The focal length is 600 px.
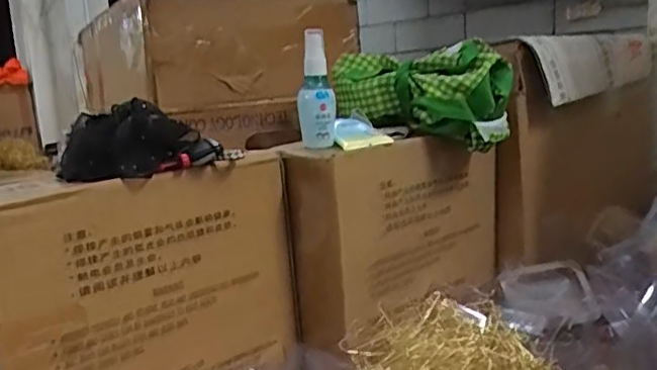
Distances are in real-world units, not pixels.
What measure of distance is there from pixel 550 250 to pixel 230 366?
1.701 ft

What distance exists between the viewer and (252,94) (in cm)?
81.2

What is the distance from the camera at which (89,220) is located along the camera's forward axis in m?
0.479

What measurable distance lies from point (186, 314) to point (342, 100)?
326 mm

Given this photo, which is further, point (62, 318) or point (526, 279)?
point (526, 279)

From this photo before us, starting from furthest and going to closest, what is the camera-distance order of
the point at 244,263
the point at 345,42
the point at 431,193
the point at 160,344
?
the point at 345,42 > the point at 431,193 > the point at 244,263 > the point at 160,344

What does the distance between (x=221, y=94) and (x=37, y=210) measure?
37.6 centimetres

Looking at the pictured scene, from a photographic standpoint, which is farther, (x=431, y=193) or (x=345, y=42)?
(x=345, y=42)

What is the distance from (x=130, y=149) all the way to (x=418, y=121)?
318 millimetres

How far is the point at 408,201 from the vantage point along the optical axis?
657 mm

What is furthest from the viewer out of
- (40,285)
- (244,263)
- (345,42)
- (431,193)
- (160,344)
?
(345,42)

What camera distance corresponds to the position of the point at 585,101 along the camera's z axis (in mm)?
792

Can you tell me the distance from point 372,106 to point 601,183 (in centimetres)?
42.4

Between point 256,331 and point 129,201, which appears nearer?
point 129,201

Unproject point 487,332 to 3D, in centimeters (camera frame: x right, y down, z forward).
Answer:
(13.9, 12.8, 52.4)

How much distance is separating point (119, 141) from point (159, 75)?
24.9 cm

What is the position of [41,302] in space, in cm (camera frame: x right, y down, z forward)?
(-22.0, 9.1, 46.3)

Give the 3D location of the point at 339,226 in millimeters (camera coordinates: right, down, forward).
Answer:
(11, 43, 613)

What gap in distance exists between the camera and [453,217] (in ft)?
2.357

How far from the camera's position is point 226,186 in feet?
1.865

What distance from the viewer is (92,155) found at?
55.1 centimetres

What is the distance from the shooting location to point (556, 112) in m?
0.745

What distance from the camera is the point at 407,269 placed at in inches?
26.33
